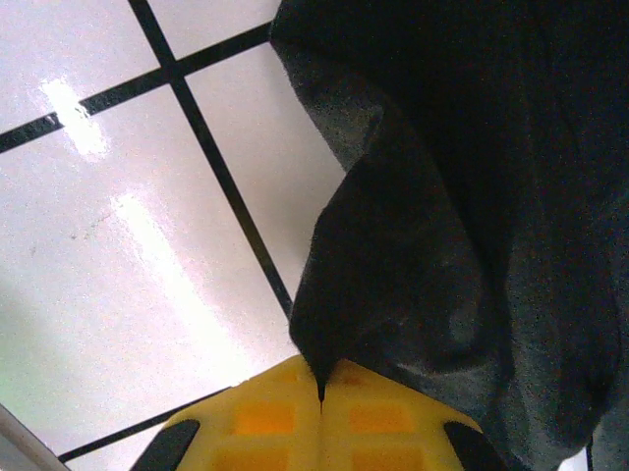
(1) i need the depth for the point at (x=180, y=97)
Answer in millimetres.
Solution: 97 millimetres.
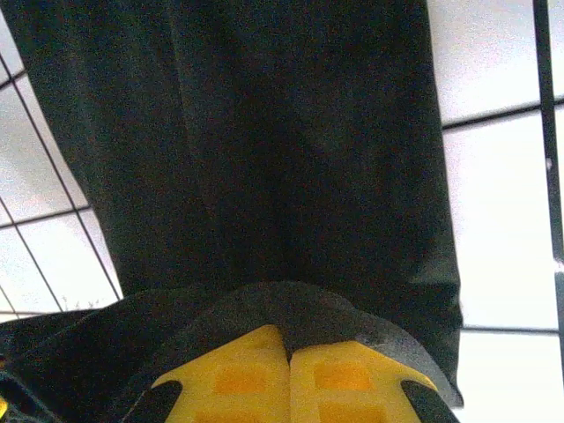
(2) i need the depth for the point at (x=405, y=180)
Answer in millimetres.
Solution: 154 millimetres.
